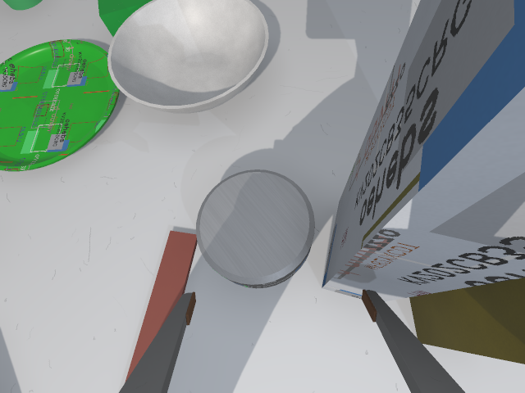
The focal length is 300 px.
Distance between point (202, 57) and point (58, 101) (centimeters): 15.6 cm
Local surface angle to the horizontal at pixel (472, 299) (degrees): 90 deg
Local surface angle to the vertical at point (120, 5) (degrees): 89 deg
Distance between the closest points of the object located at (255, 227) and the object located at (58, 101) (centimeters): 13.9 cm
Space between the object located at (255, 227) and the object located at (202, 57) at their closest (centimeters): 6.4 cm
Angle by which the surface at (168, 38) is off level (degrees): 44 deg
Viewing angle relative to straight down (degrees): 23 deg
